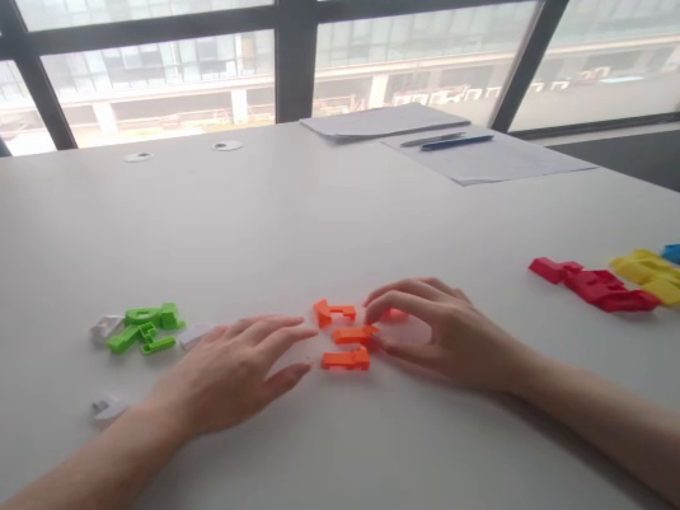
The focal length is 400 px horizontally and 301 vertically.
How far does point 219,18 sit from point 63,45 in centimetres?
45.8

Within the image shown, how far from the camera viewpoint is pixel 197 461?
0.250 metres

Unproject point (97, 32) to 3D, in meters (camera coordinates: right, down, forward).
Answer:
(-0.668, -0.850, 1.005)

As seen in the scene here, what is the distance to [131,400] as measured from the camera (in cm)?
27.0

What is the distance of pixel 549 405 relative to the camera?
1.027ft

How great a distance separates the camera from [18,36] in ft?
2.942

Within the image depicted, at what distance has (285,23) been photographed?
1174mm

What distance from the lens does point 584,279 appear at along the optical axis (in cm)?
47.2

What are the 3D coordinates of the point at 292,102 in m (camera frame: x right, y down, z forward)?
(-0.159, -0.658, 1.333)

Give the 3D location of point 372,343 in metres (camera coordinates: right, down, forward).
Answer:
(0.025, 0.100, 0.357)

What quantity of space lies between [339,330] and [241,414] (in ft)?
0.439

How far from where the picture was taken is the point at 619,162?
6.413 feet

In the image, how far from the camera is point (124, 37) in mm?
1053

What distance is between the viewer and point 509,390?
0.323 metres
